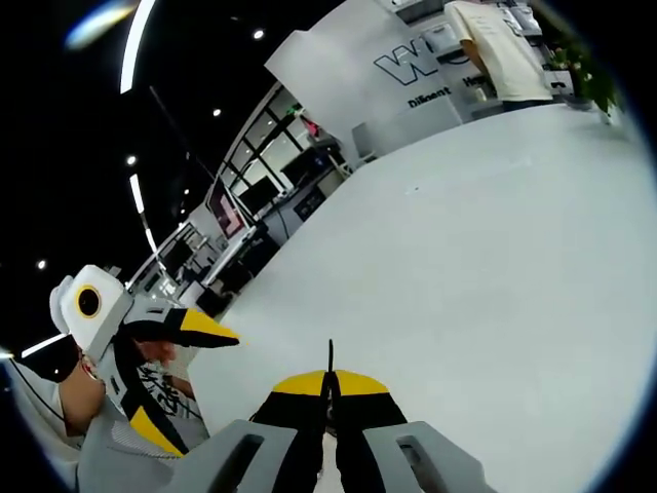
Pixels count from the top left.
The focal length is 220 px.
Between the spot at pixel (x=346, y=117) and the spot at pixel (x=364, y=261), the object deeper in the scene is the spot at pixel (x=346, y=117).
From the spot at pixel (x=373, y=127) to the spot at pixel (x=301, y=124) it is 167 cm.
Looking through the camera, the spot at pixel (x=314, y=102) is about 195 cm away.
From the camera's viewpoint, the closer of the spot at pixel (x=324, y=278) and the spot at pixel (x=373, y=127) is the spot at pixel (x=324, y=278).
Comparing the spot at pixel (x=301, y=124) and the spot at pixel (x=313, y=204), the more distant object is the spot at pixel (x=301, y=124).
